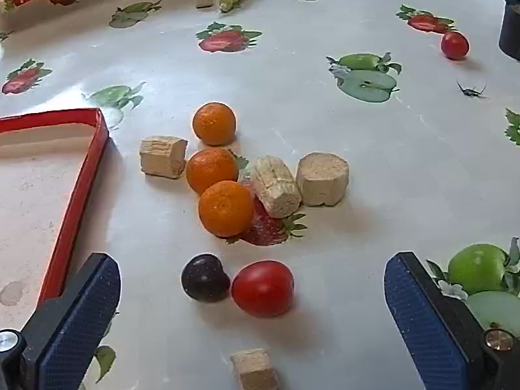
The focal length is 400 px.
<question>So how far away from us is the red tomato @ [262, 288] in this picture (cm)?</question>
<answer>20</answer>
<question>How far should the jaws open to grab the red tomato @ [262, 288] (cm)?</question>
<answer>3</answer>
